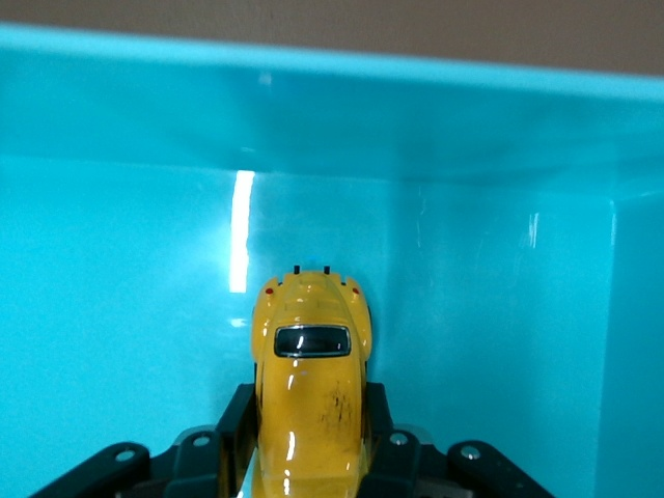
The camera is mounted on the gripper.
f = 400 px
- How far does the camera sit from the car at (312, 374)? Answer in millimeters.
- 136 millimeters
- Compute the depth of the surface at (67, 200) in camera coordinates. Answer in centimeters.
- 17.9 centimeters
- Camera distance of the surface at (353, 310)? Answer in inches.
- 5.9 inches
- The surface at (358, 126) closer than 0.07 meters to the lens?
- no
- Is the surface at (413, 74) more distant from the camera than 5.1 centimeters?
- yes
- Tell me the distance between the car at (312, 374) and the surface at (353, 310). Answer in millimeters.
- 27 millimeters
